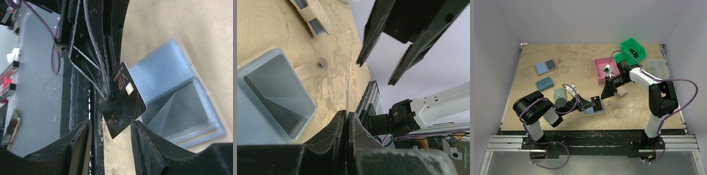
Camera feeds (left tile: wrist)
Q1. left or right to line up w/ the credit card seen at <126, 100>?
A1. right

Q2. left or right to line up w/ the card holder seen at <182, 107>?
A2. right

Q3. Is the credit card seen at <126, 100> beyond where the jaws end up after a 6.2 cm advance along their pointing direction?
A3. no

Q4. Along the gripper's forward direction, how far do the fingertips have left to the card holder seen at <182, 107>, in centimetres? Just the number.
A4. 5.5

